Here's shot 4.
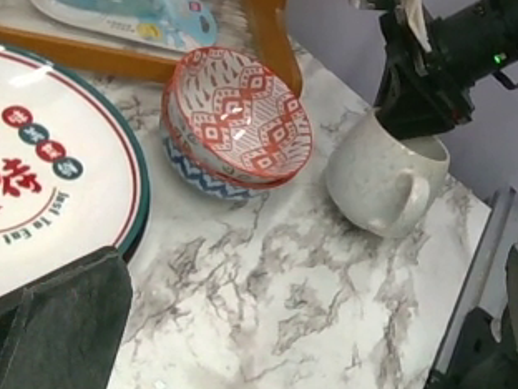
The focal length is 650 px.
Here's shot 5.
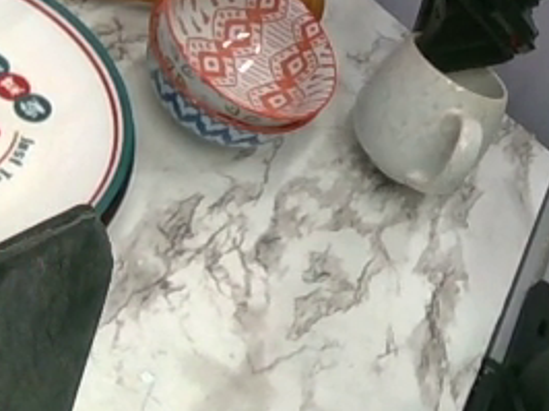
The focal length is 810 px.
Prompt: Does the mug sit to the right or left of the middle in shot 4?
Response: Right.

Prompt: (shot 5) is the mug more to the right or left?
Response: Right.

